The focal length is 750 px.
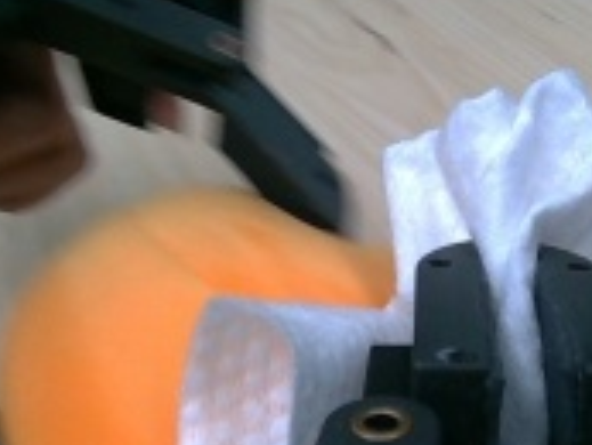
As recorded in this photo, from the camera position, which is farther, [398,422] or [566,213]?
[566,213]

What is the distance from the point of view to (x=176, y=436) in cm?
9.8

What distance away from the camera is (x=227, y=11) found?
17.1 centimetres

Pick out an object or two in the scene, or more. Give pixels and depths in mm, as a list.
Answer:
- blurred plush ball (114,354): 106 mm
- white tissue (511,183): 121 mm

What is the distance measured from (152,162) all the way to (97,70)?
0.17 meters

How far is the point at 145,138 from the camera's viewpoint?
36.3 centimetres

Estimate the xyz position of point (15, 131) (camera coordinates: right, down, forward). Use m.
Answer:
(-0.066, -0.022, 0.194)

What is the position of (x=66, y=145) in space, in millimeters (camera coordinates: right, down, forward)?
(-58, -20, 208)

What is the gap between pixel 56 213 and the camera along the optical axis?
334 mm

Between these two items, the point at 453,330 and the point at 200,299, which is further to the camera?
the point at 200,299

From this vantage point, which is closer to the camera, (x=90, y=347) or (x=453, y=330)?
(x=453, y=330)

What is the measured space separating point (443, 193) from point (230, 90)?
0.176 feet

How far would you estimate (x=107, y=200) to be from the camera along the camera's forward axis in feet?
1.10

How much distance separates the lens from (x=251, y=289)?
117 mm

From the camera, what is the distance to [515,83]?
337mm

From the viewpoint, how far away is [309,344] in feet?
0.32

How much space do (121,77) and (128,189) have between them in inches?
6.41

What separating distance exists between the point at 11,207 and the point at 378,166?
14.9cm
